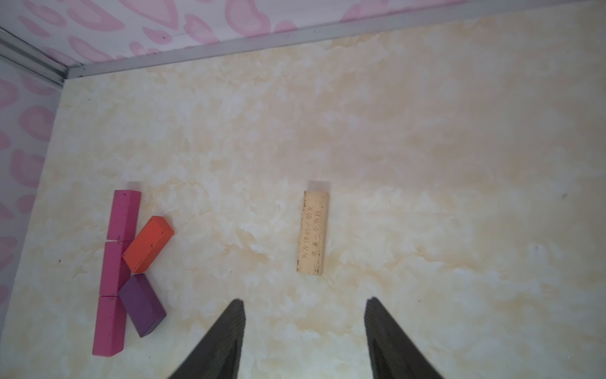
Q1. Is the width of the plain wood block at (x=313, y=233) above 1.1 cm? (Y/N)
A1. Y

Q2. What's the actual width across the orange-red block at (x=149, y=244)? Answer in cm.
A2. 3.2 cm

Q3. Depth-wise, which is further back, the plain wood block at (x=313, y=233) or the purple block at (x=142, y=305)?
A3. The purple block

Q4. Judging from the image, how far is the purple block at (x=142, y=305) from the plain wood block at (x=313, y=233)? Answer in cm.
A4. 21.5 cm

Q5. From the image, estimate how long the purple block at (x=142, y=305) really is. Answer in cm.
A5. 6.4 cm

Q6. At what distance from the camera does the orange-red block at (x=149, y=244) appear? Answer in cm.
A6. 25.4 cm

